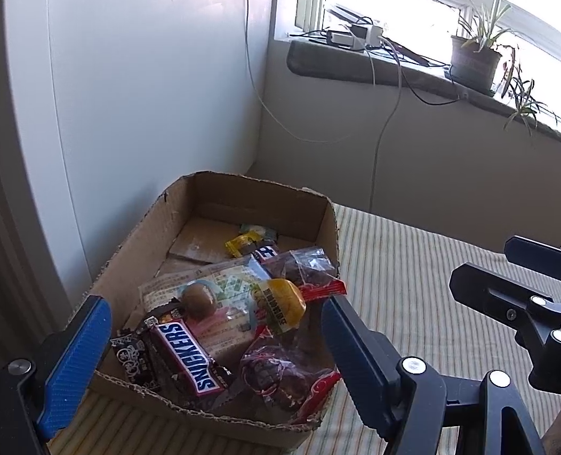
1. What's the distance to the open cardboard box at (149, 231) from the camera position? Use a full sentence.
The range from the camera to the open cardboard box at (149, 231) is 28.2 centimetres.
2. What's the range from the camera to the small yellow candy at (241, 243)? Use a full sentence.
The small yellow candy at (241, 243) is at a depth of 33.5 centimetres.
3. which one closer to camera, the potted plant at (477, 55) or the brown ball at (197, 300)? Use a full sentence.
Depth-wise, of the potted plant at (477, 55) and the brown ball at (197, 300), the nearer is the brown ball.
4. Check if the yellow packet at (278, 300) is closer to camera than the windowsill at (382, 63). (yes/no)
yes
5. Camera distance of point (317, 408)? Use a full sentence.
The estimated depth of point (317, 408) from the camera is 17.0 centimetres.
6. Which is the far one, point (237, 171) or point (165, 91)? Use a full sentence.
Between point (237, 171) and point (165, 91), the more distant from the lens is point (237, 171).
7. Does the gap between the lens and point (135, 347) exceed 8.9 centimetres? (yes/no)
yes
